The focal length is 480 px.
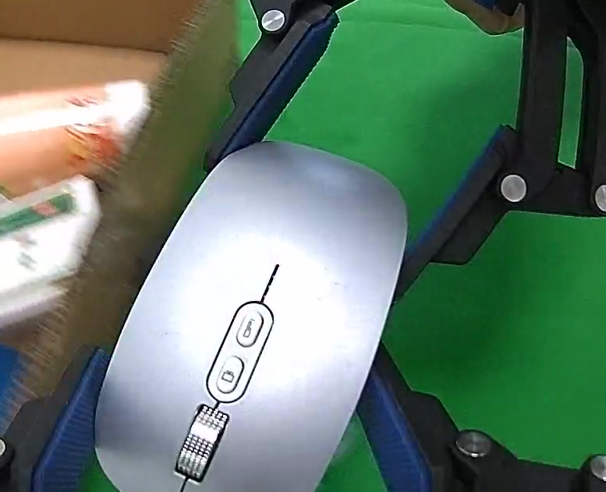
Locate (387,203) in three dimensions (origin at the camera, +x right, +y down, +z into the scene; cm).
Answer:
(2.2, -1.1, 12.2)

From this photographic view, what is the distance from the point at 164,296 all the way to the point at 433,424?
66 millimetres

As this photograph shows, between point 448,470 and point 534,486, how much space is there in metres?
0.018

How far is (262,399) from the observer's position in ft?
0.325

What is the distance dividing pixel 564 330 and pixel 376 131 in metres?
0.172

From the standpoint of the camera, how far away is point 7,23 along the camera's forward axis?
1.202ft

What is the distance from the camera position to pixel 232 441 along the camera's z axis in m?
0.097

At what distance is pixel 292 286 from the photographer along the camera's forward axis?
0.109m

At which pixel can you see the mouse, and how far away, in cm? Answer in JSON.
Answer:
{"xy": [260, 322], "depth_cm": 10.5}

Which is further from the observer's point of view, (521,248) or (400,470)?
(521,248)

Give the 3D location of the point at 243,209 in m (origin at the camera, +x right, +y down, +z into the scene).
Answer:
(-0.015, -0.009, 0.118)

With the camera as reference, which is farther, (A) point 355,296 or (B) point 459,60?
(B) point 459,60

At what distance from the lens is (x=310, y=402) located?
0.326 feet

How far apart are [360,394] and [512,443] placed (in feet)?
0.521

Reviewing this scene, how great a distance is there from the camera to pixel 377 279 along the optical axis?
4.35 inches

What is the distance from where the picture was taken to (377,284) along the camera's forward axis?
11.0cm

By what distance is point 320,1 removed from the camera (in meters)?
0.119

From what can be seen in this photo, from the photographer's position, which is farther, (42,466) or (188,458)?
(188,458)
